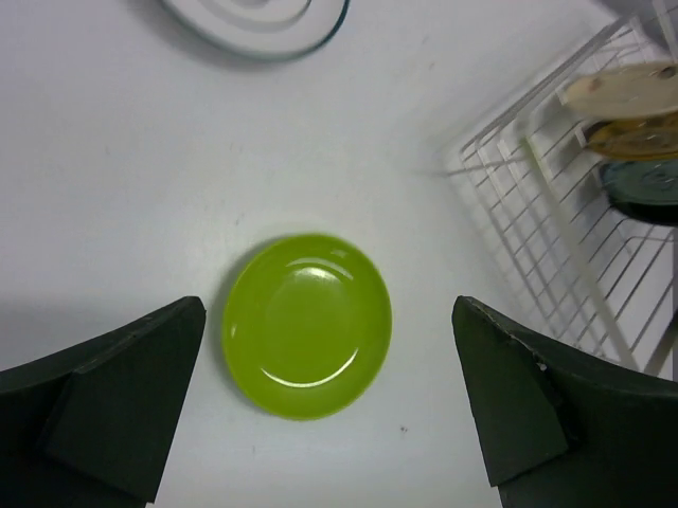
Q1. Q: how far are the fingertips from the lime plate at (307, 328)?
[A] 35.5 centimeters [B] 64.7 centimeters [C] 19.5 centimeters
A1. C

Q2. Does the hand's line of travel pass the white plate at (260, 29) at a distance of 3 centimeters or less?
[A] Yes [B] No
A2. B

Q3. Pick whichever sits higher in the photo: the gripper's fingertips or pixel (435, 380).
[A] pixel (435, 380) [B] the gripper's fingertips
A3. B

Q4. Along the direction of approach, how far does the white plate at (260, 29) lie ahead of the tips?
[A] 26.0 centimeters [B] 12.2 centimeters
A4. A

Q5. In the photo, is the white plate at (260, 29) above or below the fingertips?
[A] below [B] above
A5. B

